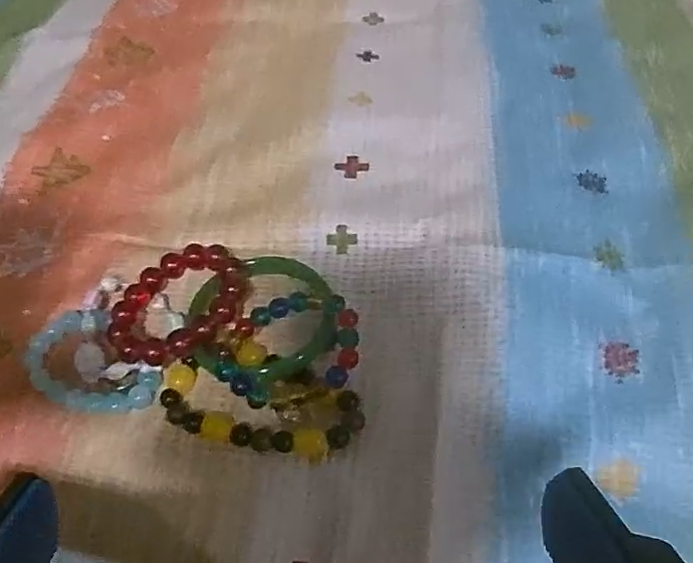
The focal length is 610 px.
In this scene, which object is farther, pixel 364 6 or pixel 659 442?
pixel 364 6

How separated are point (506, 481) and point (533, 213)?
14.9 centimetres

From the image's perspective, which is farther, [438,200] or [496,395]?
[438,200]

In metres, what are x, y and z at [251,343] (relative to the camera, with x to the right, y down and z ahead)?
(-0.045, 0.029, 0.287)

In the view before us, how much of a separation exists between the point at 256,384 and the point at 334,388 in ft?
0.116

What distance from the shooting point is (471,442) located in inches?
9.91

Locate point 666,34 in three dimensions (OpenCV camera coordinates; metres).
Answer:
(0.273, -0.211, 0.440)

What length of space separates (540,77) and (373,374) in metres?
0.254

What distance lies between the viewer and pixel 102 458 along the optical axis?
10.02 inches

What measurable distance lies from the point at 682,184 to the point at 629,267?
0.282ft

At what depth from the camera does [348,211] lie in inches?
13.03

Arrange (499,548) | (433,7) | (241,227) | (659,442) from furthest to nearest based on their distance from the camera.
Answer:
(433,7) > (241,227) > (659,442) > (499,548)

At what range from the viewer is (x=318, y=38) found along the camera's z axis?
43.2cm

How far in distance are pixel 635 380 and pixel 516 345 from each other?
0.200 ft

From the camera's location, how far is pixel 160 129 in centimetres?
38.4

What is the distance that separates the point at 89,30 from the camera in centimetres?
46.7

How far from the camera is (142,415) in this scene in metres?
0.268

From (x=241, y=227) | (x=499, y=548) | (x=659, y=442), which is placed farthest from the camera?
(x=241, y=227)

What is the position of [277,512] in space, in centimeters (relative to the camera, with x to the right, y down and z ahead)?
(-2.8, 9.5, 24.0)

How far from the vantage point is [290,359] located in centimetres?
28.0

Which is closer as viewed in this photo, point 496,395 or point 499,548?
point 499,548

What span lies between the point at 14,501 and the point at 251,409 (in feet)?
0.591

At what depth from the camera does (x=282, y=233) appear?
0.325 metres
